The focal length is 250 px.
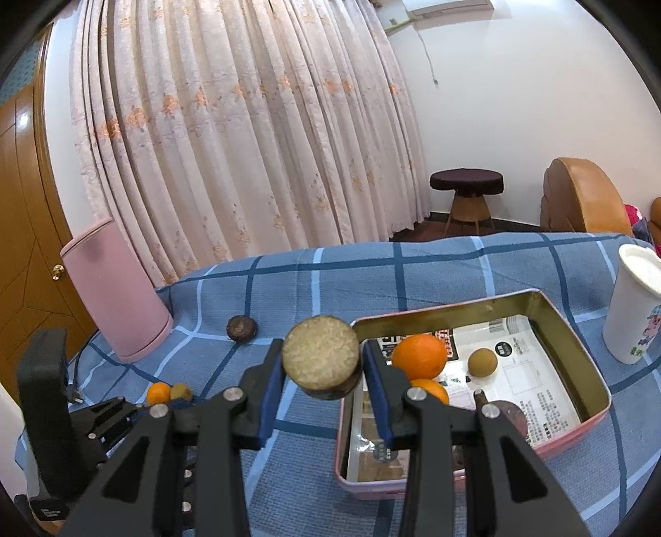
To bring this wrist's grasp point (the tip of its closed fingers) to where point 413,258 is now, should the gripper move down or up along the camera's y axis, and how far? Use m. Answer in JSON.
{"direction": "up", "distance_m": 0.065}

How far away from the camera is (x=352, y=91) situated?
4.481 feet

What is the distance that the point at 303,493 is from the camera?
138 mm

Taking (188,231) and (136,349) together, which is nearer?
(136,349)

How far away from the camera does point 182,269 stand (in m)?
0.963

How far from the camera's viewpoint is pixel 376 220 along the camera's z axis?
184.6cm

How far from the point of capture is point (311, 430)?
0.187 m

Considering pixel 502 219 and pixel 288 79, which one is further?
pixel 502 219

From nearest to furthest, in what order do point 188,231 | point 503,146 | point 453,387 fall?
1. point 453,387
2. point 188,231
3. point 503,146

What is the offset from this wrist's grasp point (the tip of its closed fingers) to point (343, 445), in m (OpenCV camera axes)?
(0.012, 0.068, 0.009)

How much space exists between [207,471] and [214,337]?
323mm

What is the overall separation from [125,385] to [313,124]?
142.8cm

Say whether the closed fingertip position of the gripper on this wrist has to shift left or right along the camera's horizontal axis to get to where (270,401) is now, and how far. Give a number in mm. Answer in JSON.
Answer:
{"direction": "left", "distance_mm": 20}

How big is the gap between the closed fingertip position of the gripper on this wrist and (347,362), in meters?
0.025

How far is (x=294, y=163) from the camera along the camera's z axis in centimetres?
122.1

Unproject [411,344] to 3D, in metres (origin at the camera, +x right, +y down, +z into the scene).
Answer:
(0.070, 0.049, 0.188)

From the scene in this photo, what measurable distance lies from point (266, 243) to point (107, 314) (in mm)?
992

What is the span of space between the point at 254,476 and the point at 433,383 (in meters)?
0.159

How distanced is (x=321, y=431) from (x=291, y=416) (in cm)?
3.2

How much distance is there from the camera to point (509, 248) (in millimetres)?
239

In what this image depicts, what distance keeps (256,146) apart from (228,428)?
122.9 cm

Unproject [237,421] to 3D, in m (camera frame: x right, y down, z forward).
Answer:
(-0.027, 0.044, 0.069)

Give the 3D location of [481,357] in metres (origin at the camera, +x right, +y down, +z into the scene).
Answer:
(0.133, 0.062, 0.176)

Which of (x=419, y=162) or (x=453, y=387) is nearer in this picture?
(x=453, y=387)

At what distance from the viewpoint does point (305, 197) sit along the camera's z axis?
133.5 cm

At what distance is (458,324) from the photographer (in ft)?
0.726

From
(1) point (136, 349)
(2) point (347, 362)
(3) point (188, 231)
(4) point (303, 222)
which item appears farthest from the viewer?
(4) point (303, 222)
